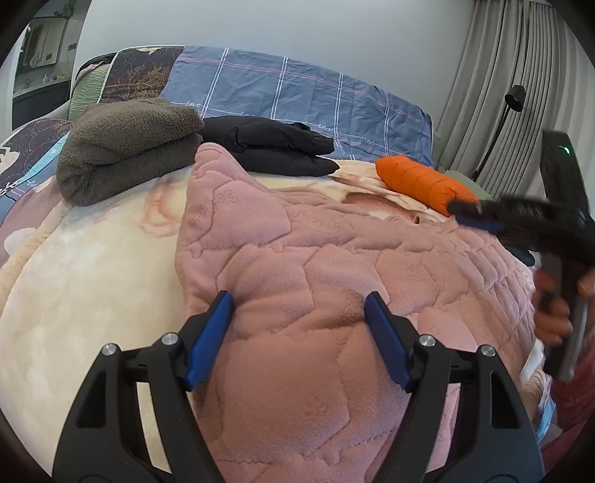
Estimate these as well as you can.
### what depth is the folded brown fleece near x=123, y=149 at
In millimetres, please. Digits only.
232

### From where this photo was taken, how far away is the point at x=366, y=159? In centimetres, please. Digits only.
100.9

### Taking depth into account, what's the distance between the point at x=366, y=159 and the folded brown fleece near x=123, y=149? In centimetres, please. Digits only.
99.3

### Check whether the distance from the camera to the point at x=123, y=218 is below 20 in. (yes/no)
Yes

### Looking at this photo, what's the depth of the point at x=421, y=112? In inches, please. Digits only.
45.3

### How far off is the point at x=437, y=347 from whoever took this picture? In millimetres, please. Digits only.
66

